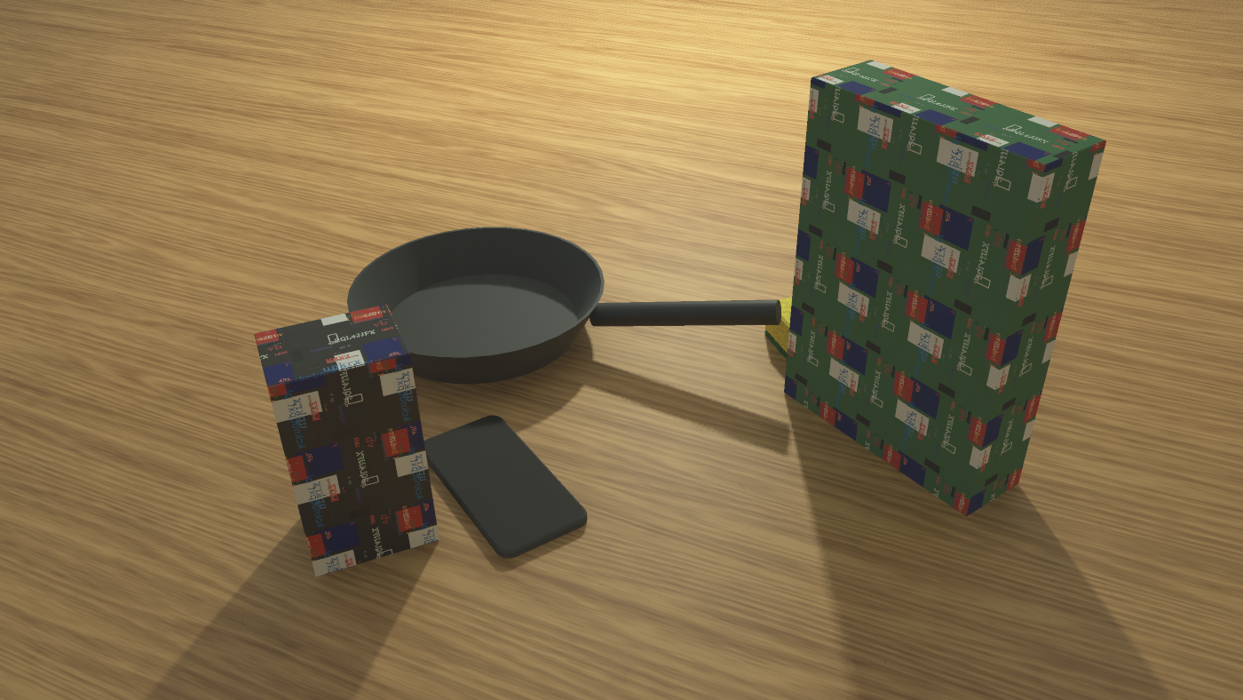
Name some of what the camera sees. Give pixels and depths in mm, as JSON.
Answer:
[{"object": "pan", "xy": [511, 302], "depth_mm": 1036}]

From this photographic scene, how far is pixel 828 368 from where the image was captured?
0.849 m

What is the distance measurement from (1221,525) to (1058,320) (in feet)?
0.681

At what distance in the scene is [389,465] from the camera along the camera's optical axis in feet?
2.342

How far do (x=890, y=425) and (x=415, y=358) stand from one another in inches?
15.78

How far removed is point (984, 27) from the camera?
5.764 ft

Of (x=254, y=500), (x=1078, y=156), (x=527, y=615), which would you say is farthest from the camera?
(x=254, y=500)

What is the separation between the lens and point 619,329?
39.38 inches

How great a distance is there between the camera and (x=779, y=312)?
0.899 metres

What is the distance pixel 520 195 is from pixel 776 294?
1.191 feet

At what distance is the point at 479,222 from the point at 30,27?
1.184m

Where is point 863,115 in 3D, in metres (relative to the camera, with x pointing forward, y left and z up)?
(0.724, -0.168, 0.163)

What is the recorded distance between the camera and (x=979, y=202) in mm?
668

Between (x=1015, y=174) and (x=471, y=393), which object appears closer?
(x=1015, y=174)

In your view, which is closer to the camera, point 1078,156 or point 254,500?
point 1078,156

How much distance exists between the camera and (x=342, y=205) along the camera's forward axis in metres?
1.233

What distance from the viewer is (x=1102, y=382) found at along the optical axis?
0.915 metres

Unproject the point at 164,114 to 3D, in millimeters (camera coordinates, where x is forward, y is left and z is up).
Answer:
(1489, 651, 336)
